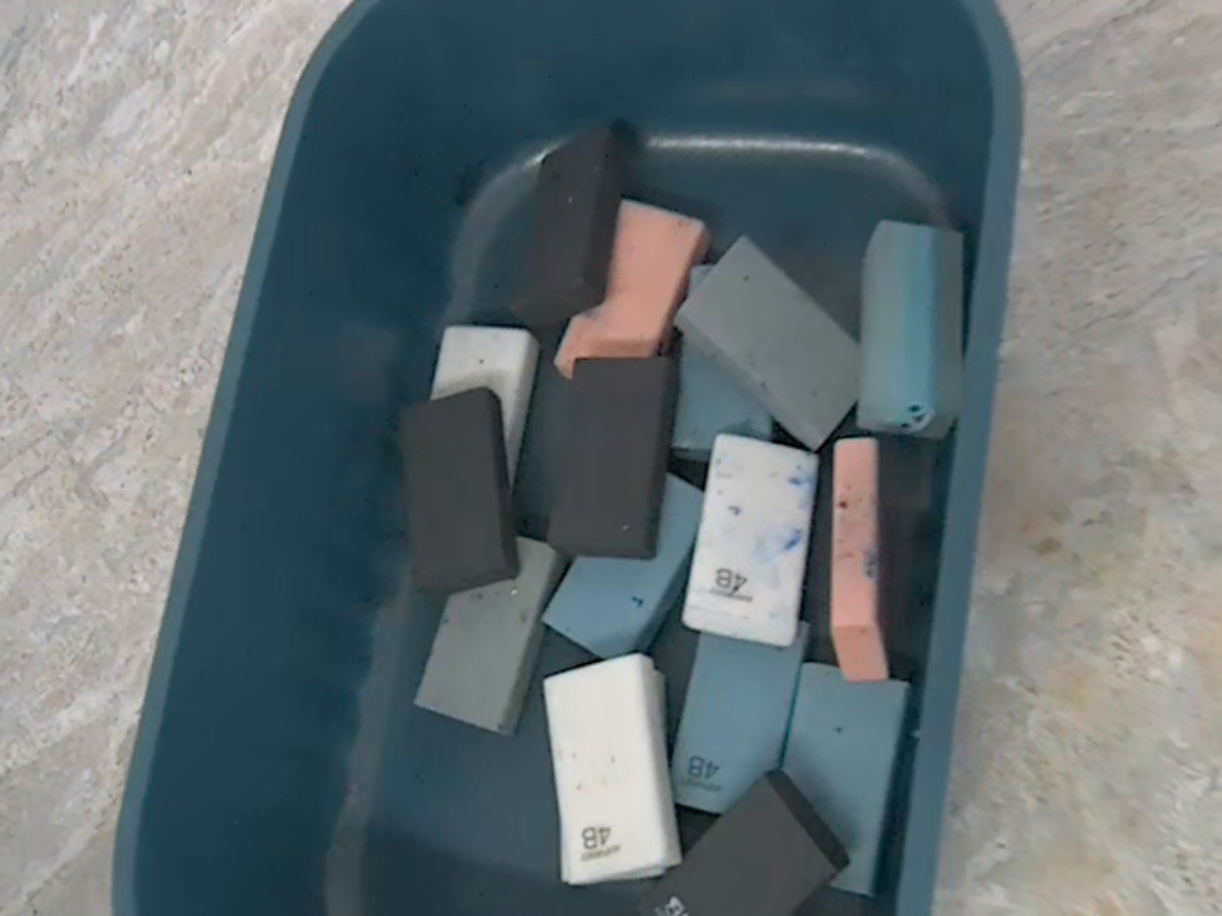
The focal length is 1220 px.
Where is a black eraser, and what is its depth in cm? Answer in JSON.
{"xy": [460, 500], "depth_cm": 29.3}
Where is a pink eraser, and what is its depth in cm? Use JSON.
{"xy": [652, 243], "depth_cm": 30.5}
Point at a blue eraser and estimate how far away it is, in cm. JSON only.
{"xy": [906, 402], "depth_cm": 27.2}
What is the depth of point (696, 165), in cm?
31.6
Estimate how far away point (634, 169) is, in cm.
32.1
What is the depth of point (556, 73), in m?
0.305
